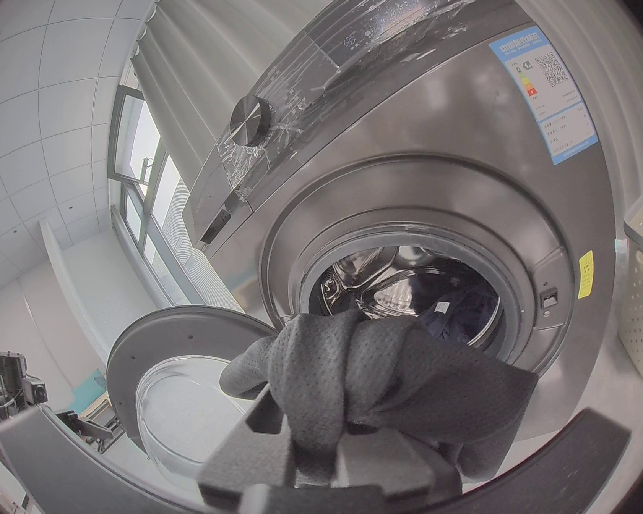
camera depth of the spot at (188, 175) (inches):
40
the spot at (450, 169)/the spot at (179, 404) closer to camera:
spot at (450, 169)
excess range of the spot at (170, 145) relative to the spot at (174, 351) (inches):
28
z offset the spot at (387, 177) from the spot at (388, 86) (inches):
2
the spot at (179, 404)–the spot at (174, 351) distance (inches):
4
